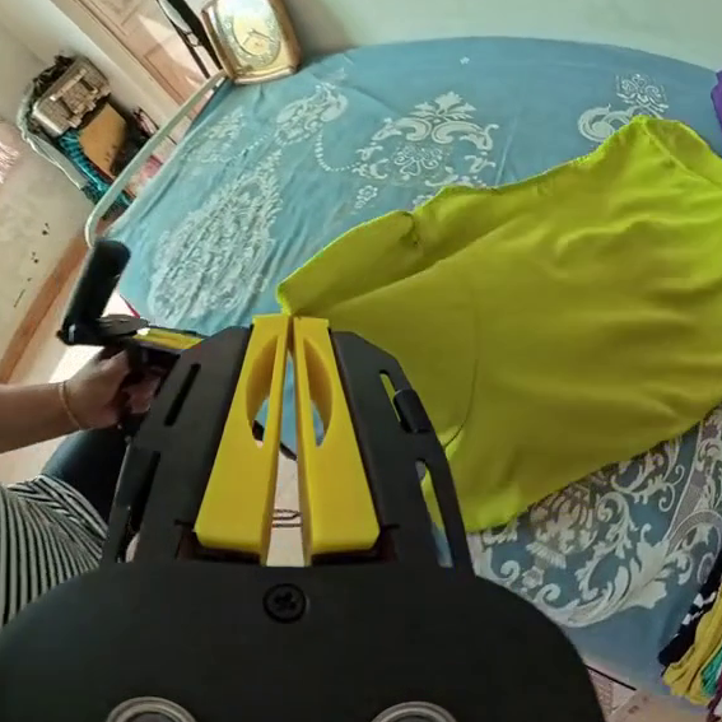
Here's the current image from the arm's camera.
Need to know if the point at x=292, y=56 is further from the camera than the point at x=59, y=89. Answer: no
What is the depth value of the point at x=56, y=290? Answer: 10.2 feet
Judging by depth only, is the point at x=117, y=41 nearer to the viewer than the point at x=201, y=237? Answer: no
How far away does the point at x=69, y=77 sit from the point where this was shot? Answer: 5.5 feet
what is distance of the point at x=107, y=91 to the camera Answer: 6.5 feet
